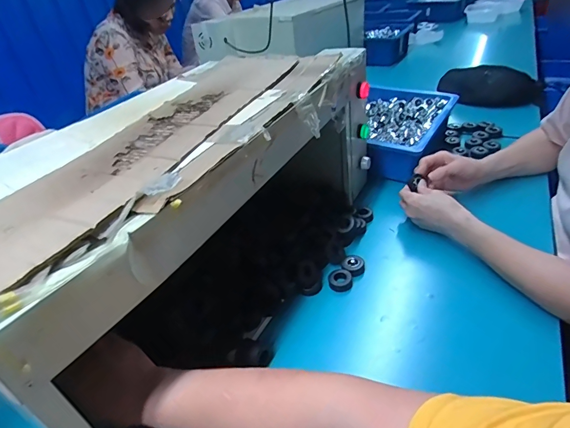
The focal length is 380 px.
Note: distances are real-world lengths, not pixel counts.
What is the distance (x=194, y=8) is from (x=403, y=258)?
2.370 m

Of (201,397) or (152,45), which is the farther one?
(152,45)

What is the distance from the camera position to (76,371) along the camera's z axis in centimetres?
41.3

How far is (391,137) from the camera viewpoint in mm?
961

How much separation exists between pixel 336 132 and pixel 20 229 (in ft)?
1.621

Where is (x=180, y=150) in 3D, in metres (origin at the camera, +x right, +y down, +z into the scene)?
(-0.120, -0.073, 0.439)

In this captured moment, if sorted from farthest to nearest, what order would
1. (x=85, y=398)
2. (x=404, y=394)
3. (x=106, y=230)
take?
(x=85, y=398)
(x=106, y=230)
(x=404, y=394)

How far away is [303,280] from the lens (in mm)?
603

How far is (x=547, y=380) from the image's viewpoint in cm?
48.5

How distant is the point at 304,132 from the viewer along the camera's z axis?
543mm

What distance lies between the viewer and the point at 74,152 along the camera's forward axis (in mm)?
488

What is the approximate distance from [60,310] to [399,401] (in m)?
0.262

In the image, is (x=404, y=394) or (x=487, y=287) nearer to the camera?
(x=404, y=394)

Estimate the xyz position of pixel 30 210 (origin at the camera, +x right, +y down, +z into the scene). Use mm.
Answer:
(-238, -3, 355)

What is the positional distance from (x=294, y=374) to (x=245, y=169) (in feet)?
0.742

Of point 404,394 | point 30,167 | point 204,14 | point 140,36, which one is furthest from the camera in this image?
point 204,14

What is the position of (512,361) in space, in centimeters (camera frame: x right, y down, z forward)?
(30.4, 19.7, 51.0)

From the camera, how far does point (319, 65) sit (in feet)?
2.129

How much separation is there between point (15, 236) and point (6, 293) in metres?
0.078

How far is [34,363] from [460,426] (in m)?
0.288

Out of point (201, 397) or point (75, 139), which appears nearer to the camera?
point (201, 397)

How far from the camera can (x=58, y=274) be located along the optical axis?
0.954 feet

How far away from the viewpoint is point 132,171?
1.343ft
